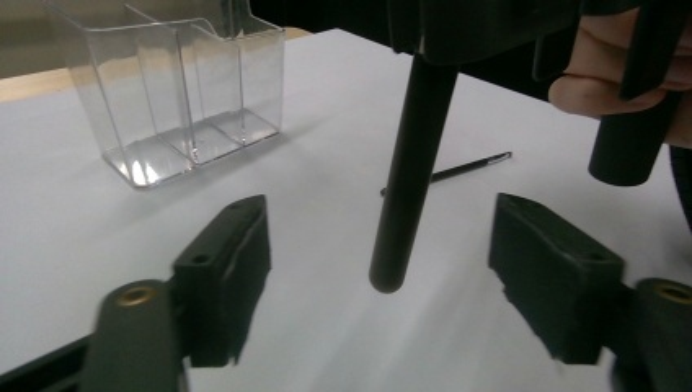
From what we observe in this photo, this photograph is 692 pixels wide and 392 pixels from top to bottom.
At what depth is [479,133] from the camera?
0.358 metres

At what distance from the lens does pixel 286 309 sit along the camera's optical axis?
17.9 centimetres

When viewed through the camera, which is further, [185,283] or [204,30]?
[204,30]

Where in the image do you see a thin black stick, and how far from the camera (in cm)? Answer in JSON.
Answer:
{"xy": [457, 172], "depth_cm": 29.3}

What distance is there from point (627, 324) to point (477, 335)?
132 millimetres

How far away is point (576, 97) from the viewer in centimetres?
14.6

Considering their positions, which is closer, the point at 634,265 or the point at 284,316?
the point at 284,316

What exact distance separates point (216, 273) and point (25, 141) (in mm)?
284

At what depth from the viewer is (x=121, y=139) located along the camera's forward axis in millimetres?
204

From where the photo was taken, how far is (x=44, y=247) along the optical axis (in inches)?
7.38

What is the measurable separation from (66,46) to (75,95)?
0.142 m

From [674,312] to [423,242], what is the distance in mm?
173

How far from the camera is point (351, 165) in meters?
0.284

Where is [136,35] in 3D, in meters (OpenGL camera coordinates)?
(-0.108, 0.083, -0.181)

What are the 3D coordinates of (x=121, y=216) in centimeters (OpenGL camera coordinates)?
(-13.5, -1.2, -21.1)

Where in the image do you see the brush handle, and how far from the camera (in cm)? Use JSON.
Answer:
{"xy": [407, 188], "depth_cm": 9.6}

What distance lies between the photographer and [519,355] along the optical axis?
17.7 cm

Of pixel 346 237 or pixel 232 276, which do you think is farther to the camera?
pixel 346 237

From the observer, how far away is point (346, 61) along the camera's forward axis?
1.517ft
